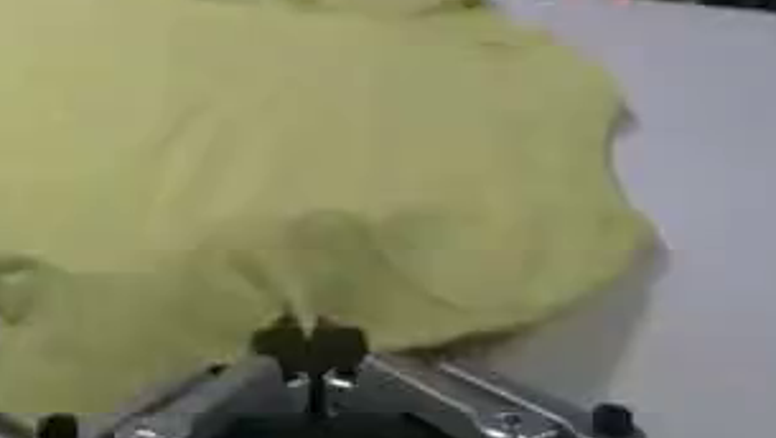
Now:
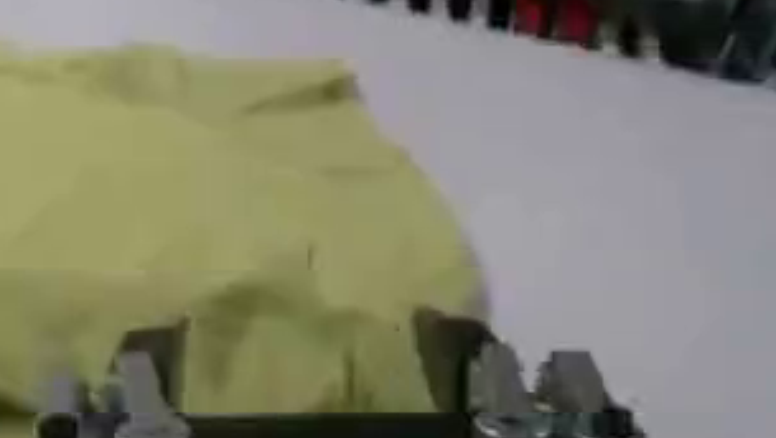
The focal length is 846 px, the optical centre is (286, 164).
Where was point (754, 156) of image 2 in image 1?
out of view
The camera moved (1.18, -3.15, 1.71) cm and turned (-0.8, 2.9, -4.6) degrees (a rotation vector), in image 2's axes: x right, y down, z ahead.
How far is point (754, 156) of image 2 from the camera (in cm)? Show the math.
Match in image 1: out of view, so can't triangulate
Estimated depth ~ 55.4 cm
